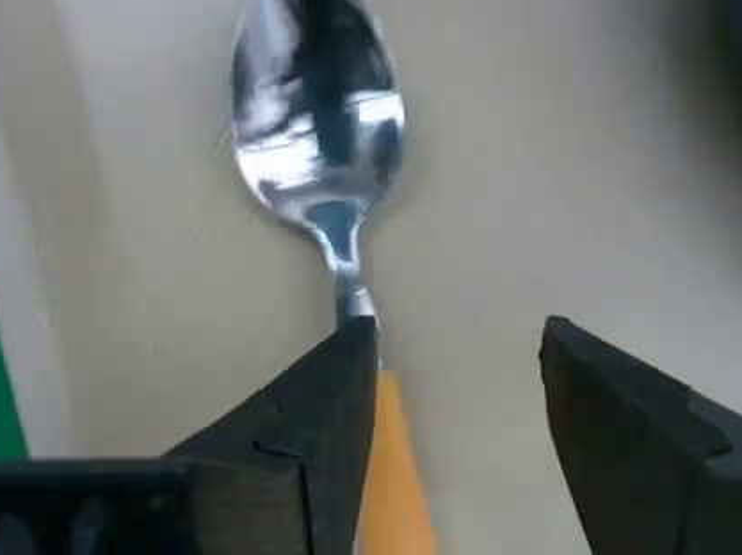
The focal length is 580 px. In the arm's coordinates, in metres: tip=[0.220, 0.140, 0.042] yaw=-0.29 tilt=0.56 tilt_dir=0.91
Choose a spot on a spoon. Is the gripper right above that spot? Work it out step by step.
Spoon: pixel (317, 102)
Where the gripper would land: (403, 340)
Error right in the image ≈ -0.026 m
Error up in the image ≈ 0.062 m
Image right, in the arm's axes = (cos(yaw), sin(yaw)) = (cos(-0.29), sin(-0.29)) = (0.958, -0.286)
Image up, in the arm's axes = (-sin(yaw), cos(yaw)) = (0.286, 0.958)
Move = error right * image right + error up * image up = -0.026 * (0.958, -0.286) + 0.062 * (0.286, 0.958) = (-0.007, 0.067) m
New position = tip + move = (0.220, 0.140) + (-0.007, 0.067) = (0.213, 0.207) m
Distance to move = sqrt((-0.007)^2 + 0.067^2) = 0.067 m
Lined up (within 0.02 m)? 0.067 >= 0.02, so no
